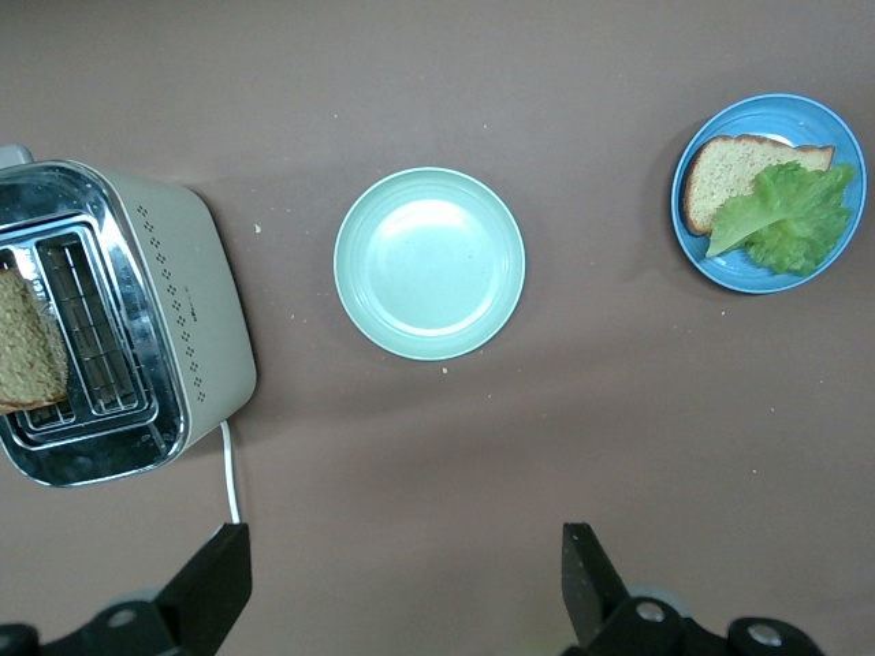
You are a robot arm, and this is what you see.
What are the components, in centimetres, of the vector that starts at the fingertips and ends at the gripped bread slice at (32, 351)? Use camera axes x right, y down, z forward. [-30.3, -4.8, 23.7]
What are the camera-frame x, y, z coordinates of the toaster, in centimetres? The axes are x right, y down, z forward. [-24.1, -5.8, 39.2]
